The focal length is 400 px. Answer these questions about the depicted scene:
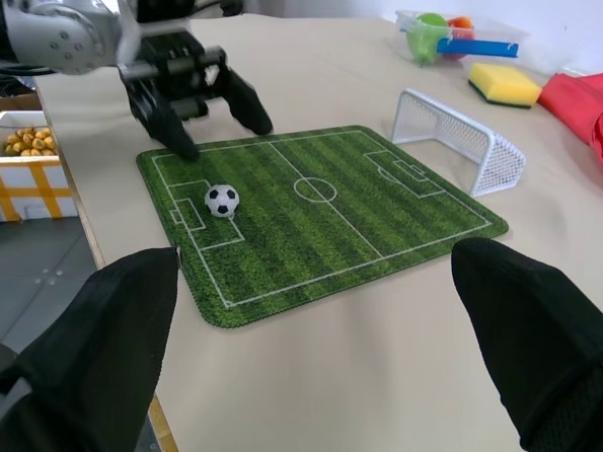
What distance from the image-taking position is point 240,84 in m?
0.31

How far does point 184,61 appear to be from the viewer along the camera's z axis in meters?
0.28

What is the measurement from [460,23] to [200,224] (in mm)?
665

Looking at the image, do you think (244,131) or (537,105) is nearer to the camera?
(244,131)

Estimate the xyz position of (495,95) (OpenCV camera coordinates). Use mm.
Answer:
(261, -176, 538)

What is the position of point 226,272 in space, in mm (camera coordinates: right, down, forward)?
(-43, 26, 228)

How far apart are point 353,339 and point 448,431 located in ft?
0.19

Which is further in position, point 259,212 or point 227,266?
point 259,212

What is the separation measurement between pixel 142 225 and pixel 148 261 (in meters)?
0.19

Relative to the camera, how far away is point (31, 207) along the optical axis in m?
1.32

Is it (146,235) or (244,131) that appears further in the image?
(244,131)

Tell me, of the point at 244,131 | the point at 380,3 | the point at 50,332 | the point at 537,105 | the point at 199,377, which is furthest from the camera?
the point at 380,3

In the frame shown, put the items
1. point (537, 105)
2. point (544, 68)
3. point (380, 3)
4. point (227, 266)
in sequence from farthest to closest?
point (380, 3) → point (544, 68) → point (537, 105) → point (227, 266)

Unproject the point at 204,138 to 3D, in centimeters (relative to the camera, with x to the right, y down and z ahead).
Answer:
(-8.9, -8.0, 36.5)

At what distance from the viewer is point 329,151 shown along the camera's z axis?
367mm

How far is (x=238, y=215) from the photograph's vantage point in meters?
0.27

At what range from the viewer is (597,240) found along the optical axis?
0.29 meters

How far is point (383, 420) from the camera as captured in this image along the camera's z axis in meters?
0.17

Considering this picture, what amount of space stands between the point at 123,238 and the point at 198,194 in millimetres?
64

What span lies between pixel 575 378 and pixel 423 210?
0.818 feet

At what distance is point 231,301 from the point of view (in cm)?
21.0

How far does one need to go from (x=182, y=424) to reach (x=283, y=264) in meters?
0.10

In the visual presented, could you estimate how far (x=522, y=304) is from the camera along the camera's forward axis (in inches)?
2.86
